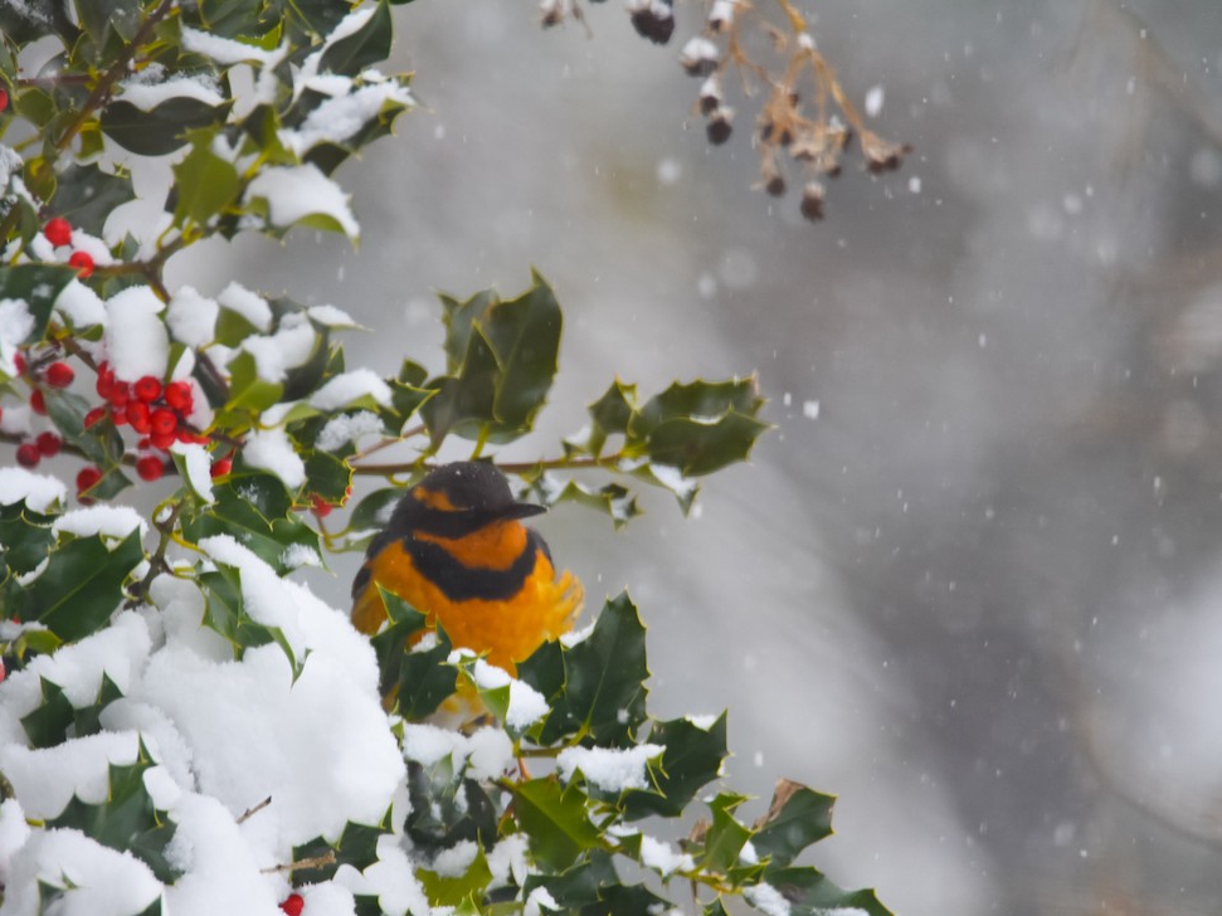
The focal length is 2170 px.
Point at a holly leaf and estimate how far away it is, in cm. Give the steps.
Location: (496, 364)
Edge pixels: (438, 443), (541, 278)
Size in the image = √((541 - 438)² + (443 - 278)²) = 195 px
Actual size ≈ 6.5 cm
Depth = focal length · actual size / size in the image = 2170 · 6.5 / 195 = 72.3 cm
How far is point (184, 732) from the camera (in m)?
0.642
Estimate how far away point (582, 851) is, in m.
0.676
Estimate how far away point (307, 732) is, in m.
0.645
